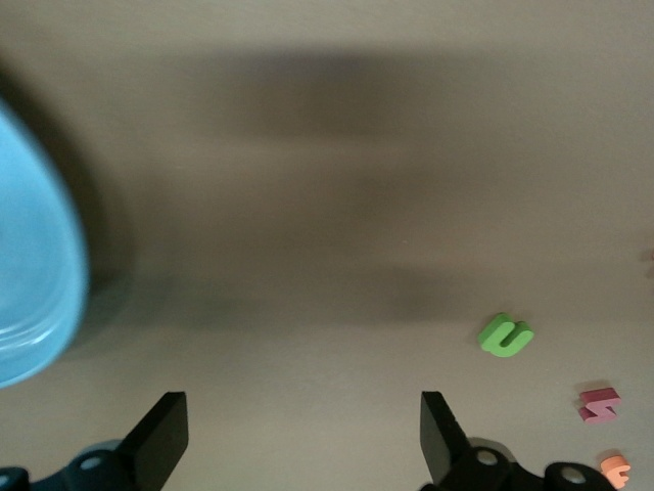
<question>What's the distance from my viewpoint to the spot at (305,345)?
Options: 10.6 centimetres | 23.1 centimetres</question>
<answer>23.1 centimetres</answer>
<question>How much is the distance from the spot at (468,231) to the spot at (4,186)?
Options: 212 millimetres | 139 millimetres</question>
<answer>212 millimetres</answer>
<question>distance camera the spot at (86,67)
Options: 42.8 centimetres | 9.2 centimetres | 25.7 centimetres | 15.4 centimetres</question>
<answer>15.4 centimetres</answer>
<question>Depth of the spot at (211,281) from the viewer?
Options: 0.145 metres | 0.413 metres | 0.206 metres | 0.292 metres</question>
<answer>0.206 metres</answer>
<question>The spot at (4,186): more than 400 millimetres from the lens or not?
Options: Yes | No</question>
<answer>No</answer>
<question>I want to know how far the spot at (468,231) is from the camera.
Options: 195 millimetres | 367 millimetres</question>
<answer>195 millimetres</answer>
